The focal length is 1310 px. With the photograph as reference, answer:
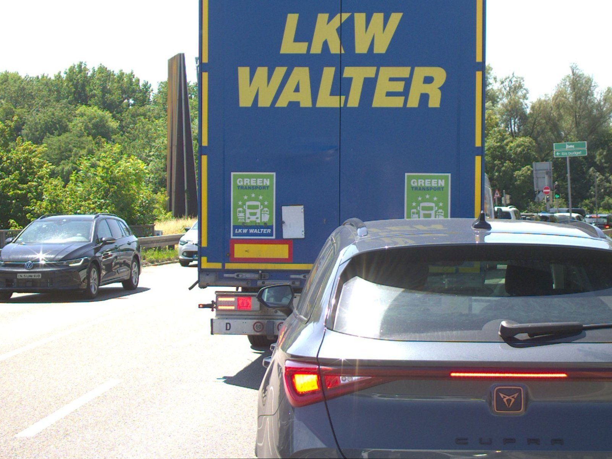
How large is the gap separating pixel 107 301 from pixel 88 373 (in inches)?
381

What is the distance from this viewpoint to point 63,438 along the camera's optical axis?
28.3 feet

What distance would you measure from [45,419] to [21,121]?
131 ft

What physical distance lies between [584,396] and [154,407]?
625cm

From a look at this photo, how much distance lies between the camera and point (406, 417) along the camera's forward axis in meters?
4.24

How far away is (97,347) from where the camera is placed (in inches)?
570

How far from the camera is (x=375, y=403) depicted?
430cm

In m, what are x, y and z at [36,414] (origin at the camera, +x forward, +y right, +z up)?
(9.66, -1.99, -1.36)

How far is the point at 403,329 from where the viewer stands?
174 inches

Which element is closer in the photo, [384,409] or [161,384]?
[384,409]

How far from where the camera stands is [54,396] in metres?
10.7

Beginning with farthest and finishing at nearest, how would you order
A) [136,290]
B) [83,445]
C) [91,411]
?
1. [136,290]
2. [91,411]
3. [83,445]

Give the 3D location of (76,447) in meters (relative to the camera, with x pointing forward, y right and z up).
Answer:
(8.31, -1.46, -1.38)

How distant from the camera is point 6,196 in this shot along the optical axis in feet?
154

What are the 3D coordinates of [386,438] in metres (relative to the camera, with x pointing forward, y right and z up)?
(4.25, 0.26, -0.67)

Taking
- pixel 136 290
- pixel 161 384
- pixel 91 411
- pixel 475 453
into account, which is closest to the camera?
pixel 475 453

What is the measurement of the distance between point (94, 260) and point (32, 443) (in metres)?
14.2

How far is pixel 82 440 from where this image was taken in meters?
8.63

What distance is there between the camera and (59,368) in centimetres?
1252

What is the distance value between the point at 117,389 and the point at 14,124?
38257mm

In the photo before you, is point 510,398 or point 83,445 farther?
point 83,445

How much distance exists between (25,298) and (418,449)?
19138mm

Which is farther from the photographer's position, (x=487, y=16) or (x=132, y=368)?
(x=132, y=368)
